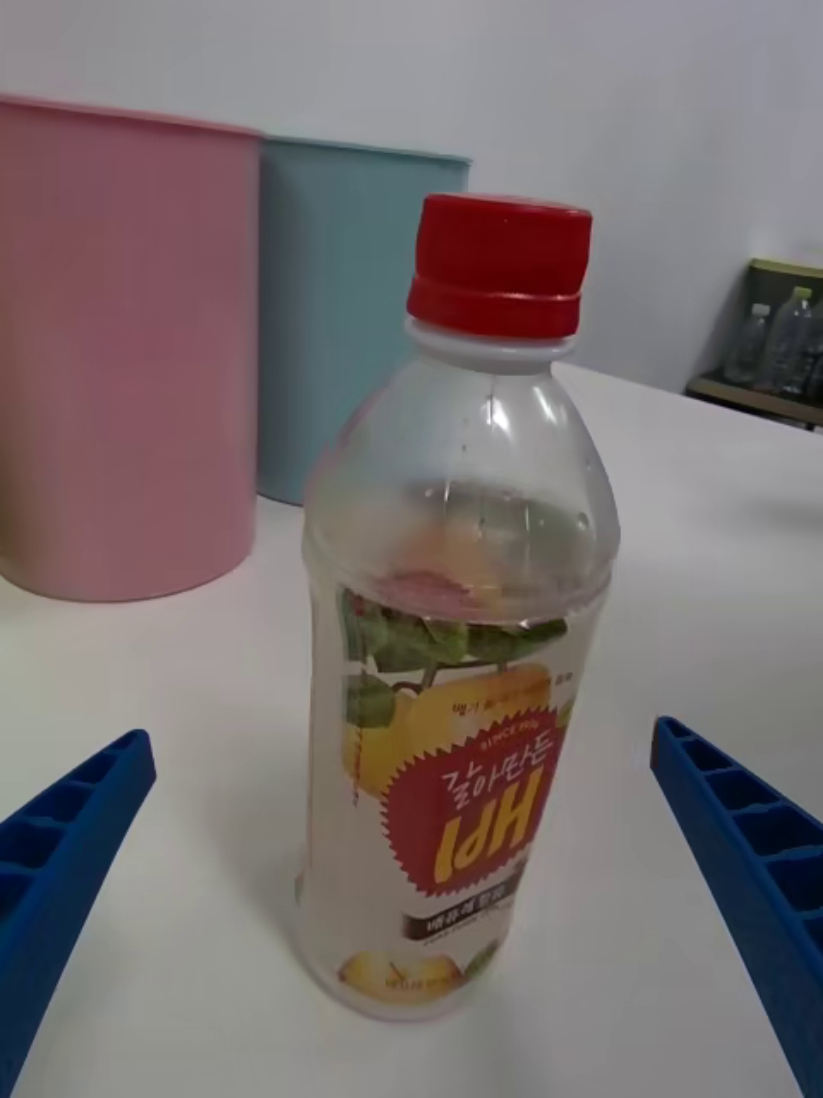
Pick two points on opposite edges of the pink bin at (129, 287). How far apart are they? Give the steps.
Real span ≈ 21.8 cm
Edges: (129, 115), (129, 597)
Span in the image = 597 - 115 = 482 px
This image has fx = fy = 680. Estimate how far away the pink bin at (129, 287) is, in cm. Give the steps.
Distance from the camera = focal length · real span / span in the image = 680 · 21.8 / 482 = 30.8 cm
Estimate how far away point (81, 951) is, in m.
0.200
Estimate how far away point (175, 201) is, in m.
0.277
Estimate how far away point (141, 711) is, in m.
0.289
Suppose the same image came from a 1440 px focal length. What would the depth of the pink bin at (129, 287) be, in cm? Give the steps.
Distance from the camera = focal length · real span / span in the image = 1440 · 21.8 / 482 = 65.1 cm
